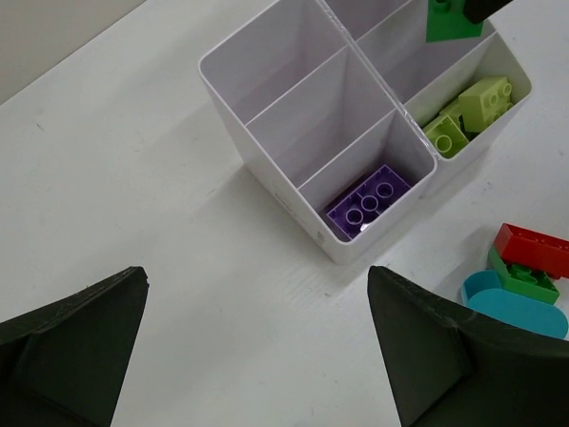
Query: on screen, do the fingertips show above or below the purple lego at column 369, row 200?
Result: Below.
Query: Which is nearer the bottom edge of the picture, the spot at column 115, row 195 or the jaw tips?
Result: The jaw tips.
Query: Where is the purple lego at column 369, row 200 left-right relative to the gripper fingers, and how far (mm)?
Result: right: 85
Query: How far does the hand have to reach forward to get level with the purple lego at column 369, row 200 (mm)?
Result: 123
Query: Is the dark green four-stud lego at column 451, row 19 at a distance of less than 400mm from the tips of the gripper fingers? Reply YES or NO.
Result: YES.
